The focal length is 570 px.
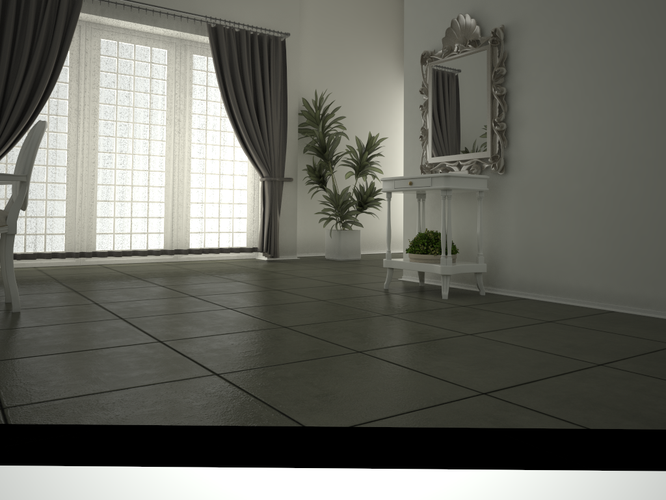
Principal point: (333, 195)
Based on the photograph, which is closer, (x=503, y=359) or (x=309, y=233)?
(x=503, y=359)

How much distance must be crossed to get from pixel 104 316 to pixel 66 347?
69 cm

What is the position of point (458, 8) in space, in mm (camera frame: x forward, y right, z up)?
(4328, 944, 1407)

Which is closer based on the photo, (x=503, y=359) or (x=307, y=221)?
(x=503, y=359)

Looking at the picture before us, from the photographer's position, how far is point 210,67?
636 cm

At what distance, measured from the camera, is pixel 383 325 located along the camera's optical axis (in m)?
2.75

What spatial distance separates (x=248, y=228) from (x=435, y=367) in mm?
4713

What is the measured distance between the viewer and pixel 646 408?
5.21 feet

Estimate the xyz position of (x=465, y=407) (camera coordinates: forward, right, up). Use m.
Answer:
(1.59, 0.37, -0.58)

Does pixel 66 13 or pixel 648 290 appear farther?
pixel 66 13

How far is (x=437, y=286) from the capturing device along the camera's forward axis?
4.34 m

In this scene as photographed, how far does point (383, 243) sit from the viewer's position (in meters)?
8.12

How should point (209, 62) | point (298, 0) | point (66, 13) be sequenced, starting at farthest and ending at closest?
point (298, 0) → point (209, 62) → point (66, 13)

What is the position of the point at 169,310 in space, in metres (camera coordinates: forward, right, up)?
(3.13, -0.89, -0.63)

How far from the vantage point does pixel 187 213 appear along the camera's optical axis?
6.11 metres

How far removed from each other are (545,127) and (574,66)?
0.41 metres

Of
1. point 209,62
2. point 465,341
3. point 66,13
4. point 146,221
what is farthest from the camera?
point 209,62

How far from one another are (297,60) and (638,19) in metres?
4.45

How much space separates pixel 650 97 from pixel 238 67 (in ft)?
14.2

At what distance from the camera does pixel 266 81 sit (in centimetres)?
649

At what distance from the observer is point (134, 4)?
19.5ft

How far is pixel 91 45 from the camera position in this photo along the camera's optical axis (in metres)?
5.66

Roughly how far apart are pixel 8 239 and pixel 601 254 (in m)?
3.30
